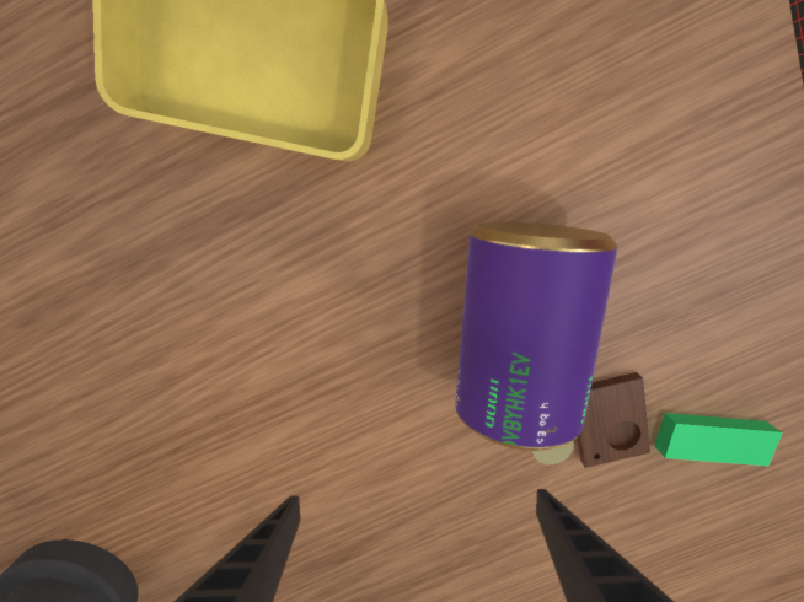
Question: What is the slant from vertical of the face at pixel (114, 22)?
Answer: about 0°

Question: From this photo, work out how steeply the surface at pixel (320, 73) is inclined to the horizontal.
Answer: about 0°

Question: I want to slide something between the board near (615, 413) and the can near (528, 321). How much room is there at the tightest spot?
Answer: about 15 mm

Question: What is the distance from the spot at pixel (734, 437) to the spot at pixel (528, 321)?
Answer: about 204 mm

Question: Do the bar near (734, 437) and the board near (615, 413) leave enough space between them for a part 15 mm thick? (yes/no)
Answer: no

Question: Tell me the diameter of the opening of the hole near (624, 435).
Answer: about 23 mm

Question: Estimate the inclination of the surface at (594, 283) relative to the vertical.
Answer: about 60°

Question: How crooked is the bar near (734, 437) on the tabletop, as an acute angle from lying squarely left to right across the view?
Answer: about 5°

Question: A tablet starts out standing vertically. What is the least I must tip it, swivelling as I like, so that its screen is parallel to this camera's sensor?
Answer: about 74°

